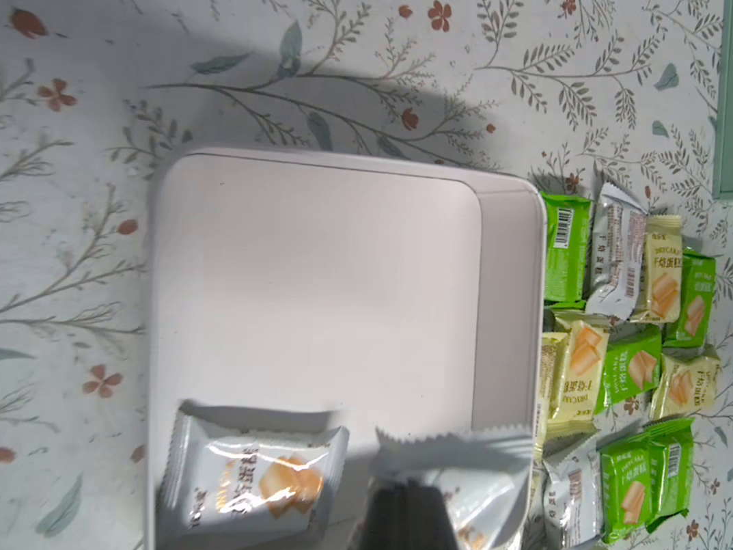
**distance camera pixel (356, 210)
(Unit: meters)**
roughly 0.249 m

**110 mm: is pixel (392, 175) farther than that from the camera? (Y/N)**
Y

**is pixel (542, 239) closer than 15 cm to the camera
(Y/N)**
N

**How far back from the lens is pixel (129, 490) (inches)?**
roughly 8.8 in

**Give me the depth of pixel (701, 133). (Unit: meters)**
roughly 0.371 m

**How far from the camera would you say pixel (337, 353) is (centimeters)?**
roughly 25.3 cm

